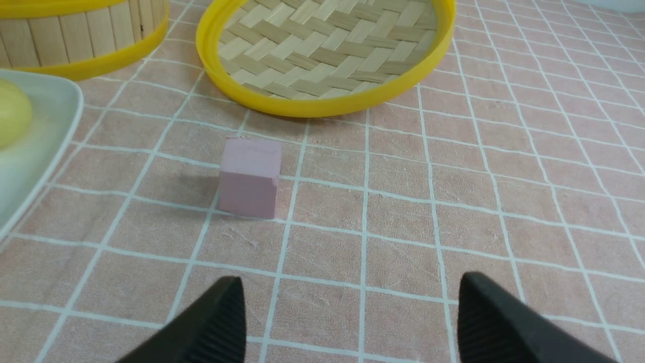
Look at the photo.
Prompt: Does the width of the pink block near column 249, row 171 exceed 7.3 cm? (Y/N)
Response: N.

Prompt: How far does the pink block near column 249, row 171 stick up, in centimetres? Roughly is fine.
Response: 4 cm.

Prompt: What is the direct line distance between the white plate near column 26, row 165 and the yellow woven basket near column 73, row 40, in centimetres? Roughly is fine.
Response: 12 cm.

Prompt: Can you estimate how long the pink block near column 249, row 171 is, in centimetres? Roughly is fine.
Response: 5 cm.

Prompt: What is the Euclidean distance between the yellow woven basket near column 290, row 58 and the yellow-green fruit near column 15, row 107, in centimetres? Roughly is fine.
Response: 21 cm.

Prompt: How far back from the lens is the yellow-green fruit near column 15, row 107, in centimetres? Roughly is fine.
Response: 28 cm.

